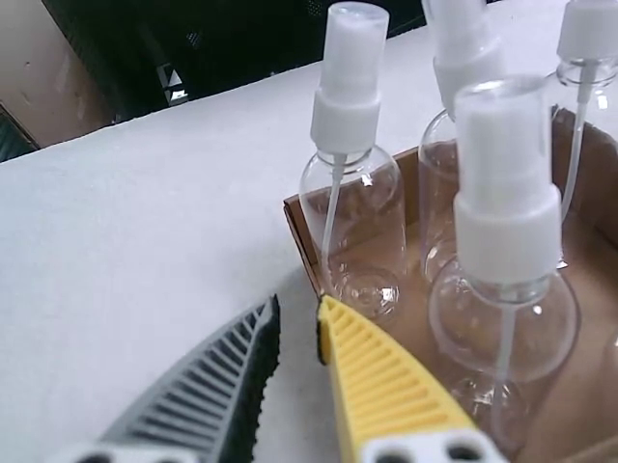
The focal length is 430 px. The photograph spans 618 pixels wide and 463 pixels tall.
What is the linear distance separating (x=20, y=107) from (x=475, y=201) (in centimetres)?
97.2

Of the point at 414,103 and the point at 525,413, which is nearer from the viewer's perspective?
the point at 525,413

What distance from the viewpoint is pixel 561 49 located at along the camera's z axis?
0.156m

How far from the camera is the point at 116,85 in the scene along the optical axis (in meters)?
1.301

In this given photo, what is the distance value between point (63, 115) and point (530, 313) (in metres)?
1.074

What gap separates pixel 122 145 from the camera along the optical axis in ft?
1.243

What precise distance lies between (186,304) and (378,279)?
117 millimetres

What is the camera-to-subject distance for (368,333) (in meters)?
0.091

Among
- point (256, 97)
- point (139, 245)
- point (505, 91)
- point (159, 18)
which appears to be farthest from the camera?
point (159, 18)

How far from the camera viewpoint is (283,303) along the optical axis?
0.241 meters

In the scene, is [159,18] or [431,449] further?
[159,18]

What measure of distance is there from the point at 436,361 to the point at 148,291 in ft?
0.564

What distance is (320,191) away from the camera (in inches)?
6.46

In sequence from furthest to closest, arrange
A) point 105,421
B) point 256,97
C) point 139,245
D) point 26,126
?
point 26,126 > point 256,97 > point 139,245 > point 105,421

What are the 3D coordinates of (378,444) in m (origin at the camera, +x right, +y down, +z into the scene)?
(0.010, 0.031, 0.064)

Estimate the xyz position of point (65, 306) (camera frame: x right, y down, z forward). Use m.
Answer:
(-0.154, 0.046, 0.274)

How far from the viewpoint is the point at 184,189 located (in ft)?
1.061

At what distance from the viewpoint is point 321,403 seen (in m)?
0.202

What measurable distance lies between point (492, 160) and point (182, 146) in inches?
12.24

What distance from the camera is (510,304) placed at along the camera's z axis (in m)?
0.107

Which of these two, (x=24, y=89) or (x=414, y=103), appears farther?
(x=24, y=89)

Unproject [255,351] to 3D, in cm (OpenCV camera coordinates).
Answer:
(-1.3, 2.9, 10.5)

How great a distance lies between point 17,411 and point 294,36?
0.425 m
